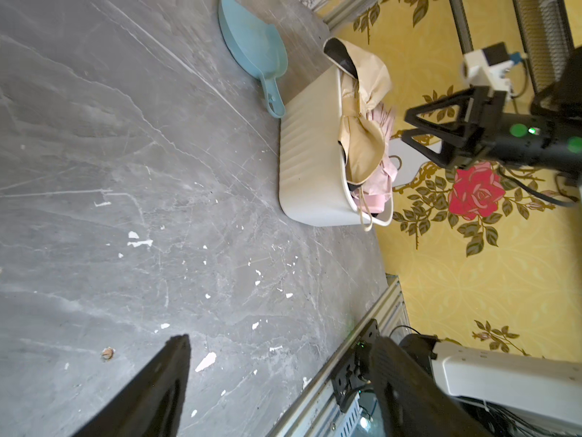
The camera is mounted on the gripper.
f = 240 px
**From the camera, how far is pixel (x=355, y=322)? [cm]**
Estimated at 54.4 cm.

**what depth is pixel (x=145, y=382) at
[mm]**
69 mm from the camera.

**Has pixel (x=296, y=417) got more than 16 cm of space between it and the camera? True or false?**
true

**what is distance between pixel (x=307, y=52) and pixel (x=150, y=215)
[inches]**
Approximately 20.1 in.

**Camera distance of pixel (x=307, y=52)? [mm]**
564 mm from the camera.

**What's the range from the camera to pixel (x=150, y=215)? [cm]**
Close to 25.4 cm.

